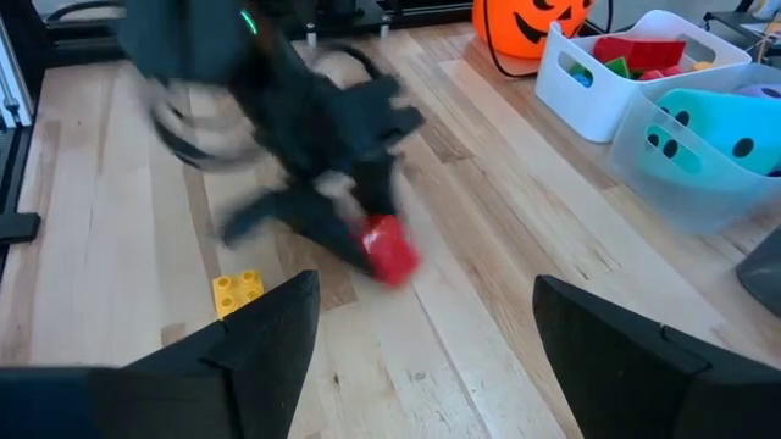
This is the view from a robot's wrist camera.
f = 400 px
Given the gripper's current pointing direction, how far ahead of the fingertips is the white bin @ (705, 196)? Give it in mm. Leave out the unit.

229

What is the vertical displacement of the yellow brick from the gripper axis in the tool frame? Give it in mm. Leave out the unit. Positive means up.

-82

is the white bin @ (705, 196) left of the jaws

No

Give me the side offset to the yellow brick, measured from the fingertips. Give it in mm. Leave out the unit. Count right as positive.

-115

What is the projected distance from the fingertips to the yellow brick along the approach direction? Give it in mm. Leave out the unit.

139

